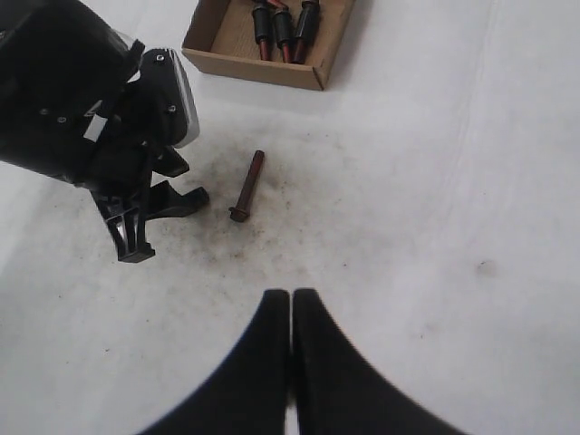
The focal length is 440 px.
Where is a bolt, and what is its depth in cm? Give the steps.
Position in the image: (240, 212)
Endpoints: (237, 221), (255, 152)
Apparent span = √((255 − 237)² + (221 − 152)²) = 71 px
Physical span ≈ 7.3 cm
Depth = focal length × physical span ÷ apparent span = 440 × 7.3 ÷ 71 = 45.2 cm
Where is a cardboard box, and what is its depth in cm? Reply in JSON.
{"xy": [220, 45], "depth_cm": 50.8}
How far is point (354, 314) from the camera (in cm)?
37.7
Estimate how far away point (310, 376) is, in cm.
7.7
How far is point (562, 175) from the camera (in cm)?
36.5
